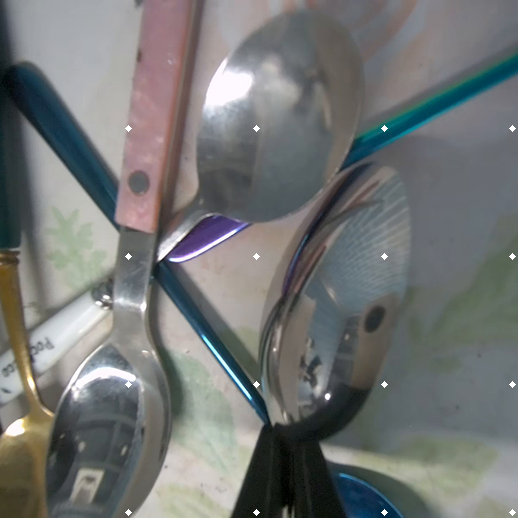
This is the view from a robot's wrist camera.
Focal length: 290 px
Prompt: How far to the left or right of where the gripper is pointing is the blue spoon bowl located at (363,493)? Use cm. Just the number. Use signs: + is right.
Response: +2.8

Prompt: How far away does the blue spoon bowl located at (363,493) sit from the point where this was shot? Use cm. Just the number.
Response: 9.7

